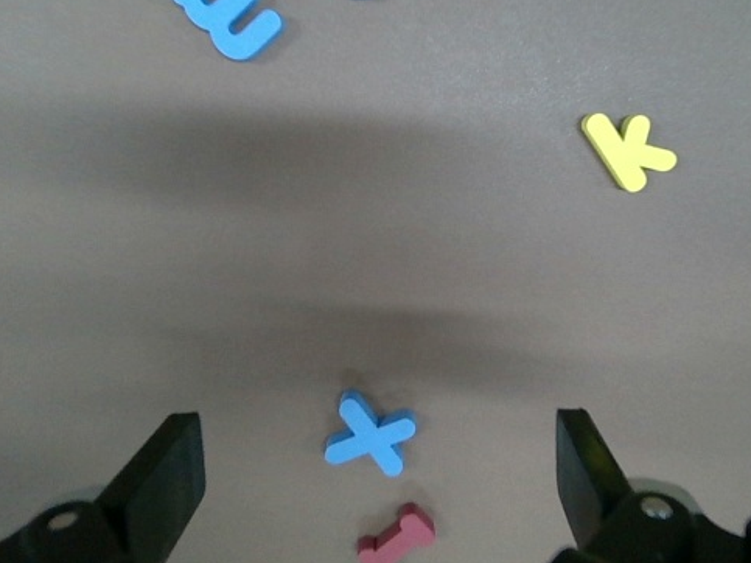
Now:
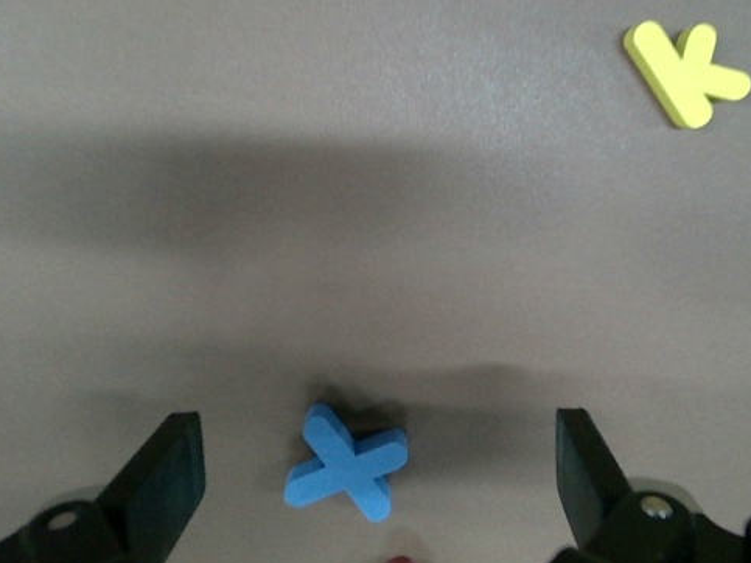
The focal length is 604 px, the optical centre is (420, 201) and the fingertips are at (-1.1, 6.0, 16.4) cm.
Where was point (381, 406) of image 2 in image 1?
[396, 391]
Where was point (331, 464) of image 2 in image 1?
[359, 434]
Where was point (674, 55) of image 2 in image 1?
[617, 138]
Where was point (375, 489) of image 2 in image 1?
[391, 452]
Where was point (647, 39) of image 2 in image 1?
[597, 126]
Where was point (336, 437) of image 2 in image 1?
[363, 414]
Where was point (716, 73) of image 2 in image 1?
[649, 151]
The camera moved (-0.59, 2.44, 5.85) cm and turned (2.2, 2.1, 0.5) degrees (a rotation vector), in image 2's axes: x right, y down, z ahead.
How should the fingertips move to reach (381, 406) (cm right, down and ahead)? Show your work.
In image 1: (396, 391)
Lens distortion: small, but the point shifts too little to triangulate reliably
Depth ≈ 17.6 cm
Right of the camera = (x - centre x) · depth / focal length = (381 - 420) · 17.6 / 604 = -1.1 cm
Down from the camera = (y - centre y) · depth / focal length = (406 - 201) · 17.6 / 604 = 6.0 cm
From the fingertips = (right, down, depth) - fingertips = (-1.1, 6.0, 17.6) - (-1.1, 6.0, 16.4) = (0.0, 0.0, 1.2) cm
Would the fingertips close on that exact spot? maybe
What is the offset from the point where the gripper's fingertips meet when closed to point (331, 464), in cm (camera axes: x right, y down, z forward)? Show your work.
In image 1: (359, 434)
Lens distortion: small
Corrected for the turn = (359, 434) rotated by (-2.2, -2.1, -0.5) degrees = (338, 463)
Parallax in x = 338 - 331 = 7 px, too small to triangulate
Depth ≈ 17.1 cm
Right of the camera = (x - centre x) · depth / focal length = (331 - 420) · 17.1 / 604 = -2.5 cm
Down from the camera = (y - centre y) · depth / focal length = (464 - 201) · 17.1 / 604 = 7.4 cm
From the fingertips = (right, down, depth) - fingertips = (-2.5, 7.4, 17.1) - (-1.1, 6.0, 16.4) = (-1.4, 1.4, 0.7) cm
Would the fingertips close on that exact spot? maybe
